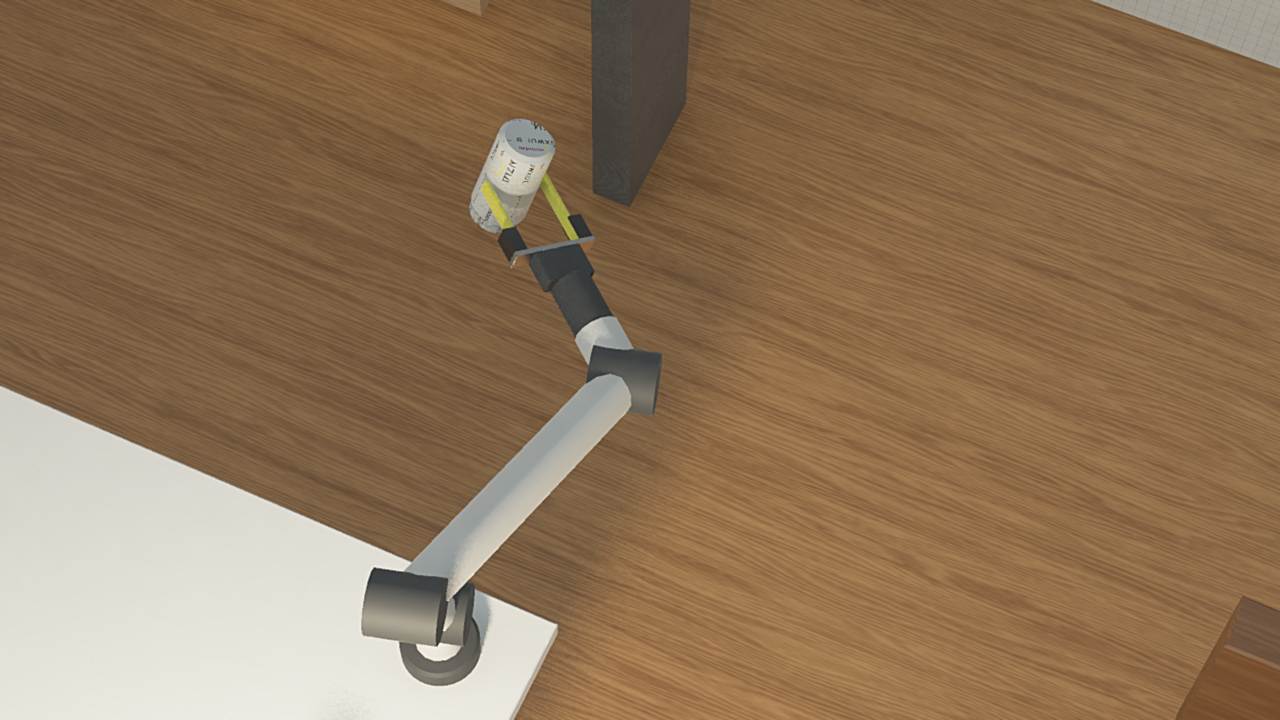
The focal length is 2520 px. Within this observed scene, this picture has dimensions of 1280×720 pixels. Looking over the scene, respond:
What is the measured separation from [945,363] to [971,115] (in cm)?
46.4

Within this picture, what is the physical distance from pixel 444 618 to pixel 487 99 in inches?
63.76

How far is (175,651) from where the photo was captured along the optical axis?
2.950 m

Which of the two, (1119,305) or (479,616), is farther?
(1119,305)

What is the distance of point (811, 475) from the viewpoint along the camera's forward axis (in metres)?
3.780

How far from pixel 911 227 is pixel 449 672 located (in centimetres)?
138.8

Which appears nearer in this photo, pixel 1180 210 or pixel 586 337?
pixel 586 337

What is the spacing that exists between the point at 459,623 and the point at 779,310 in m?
1.237

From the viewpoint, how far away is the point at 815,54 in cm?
415.0

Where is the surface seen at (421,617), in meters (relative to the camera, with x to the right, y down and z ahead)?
(-0.223, 0.263, 2.580)

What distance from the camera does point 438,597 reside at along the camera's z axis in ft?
8.478

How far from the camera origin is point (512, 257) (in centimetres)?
292.9

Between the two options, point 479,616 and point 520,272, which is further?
point 520,272

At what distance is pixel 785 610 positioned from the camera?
367.4 centimetres

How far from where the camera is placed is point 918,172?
4.041 m

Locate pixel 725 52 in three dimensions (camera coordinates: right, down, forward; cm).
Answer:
(14.1, -50.6, 415.0)

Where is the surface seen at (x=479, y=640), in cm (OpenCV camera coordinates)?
(-18.6, 32.5, 292.7)

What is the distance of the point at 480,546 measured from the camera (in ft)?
8.732

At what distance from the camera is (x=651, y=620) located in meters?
3.664

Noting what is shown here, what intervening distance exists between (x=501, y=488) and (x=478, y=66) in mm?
1557

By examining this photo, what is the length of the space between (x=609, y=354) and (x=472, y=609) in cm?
33.1
